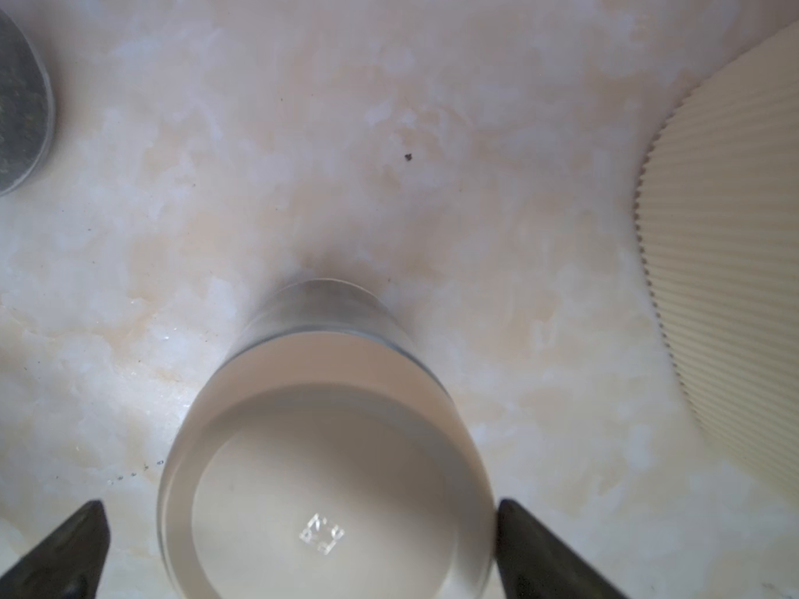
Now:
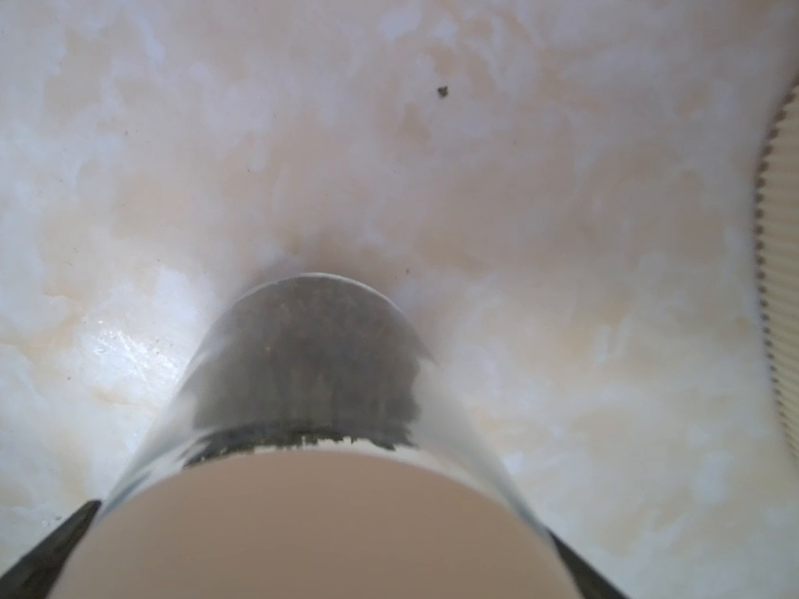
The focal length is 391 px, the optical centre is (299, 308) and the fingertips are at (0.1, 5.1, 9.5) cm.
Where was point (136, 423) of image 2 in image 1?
[187, 397]
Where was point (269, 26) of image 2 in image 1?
[292, 116]
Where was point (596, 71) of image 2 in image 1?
[512, 143]
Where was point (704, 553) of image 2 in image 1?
[644, 516]
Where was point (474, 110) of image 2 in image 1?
[430, 169]
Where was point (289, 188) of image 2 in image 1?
[304, 221]
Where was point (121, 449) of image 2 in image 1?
[174, 418]
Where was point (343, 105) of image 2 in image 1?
[341, 166]
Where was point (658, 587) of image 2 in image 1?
[610, 548]
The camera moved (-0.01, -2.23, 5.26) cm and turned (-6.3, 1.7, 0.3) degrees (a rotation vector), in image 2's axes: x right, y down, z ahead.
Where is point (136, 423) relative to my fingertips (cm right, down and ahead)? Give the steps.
In image 1: (187, 397)
Lens distortion: small
Without the rotation = (187, 397) rotated by (6.3, -1.7, -0.3) degrees = (177, 354)
Shift in y = 354 - 423 = -69 px
Pixels from centre = 354 - 308 = 46 px
Depth = (focal length × move down - pixels from centre × move ahead) / shift = (391 × (-2.23) - 46 × 5.26) / (-69) = (-871.93 - 241.96) / (-69) = -1113.89 / (-69) = 16.1 cm
Right of the camera ≈ -6.7 cm
Down from the camera ≈ 4.4 cm
From the fingertips = (right, down, depth) - fingertips = (-6.7, 4.4, 16.1) - (0.1, 5.1, 9.5) = (-6.8, -0.7, 6.6) cm
Between the fingers? no
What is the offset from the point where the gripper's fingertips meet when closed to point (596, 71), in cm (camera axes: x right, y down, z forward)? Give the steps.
In image 1: (512, 143)
Lens distortion: small
Without the rotation = (512, 143) rotated by (6.3, -1.7, -0.3) degrees = (507, 92)
Shift in x = 507 - 596 = -89 px
Pixels from centre = 507 - 299 = 208 px
Depth = (focal length × move right - pixels from centre × move ahead) / shift = (391 × (-0.01) - 208 × 5.26) / (-89) = (-3.91 - 1094.08) / (-89) = -1097.99 / (-89) = 12.3 cm
Right of the camera ≈ 9.4 cm
Down from the camera ≈ -7.0 cm
From the fingertips = (right, down, depth) - fingertips = (9.4, -7.0, 12.3) - (0.1, 5.1, 9.5) = (9.3, -12.1, 2.8) cm
Between the fingers? no
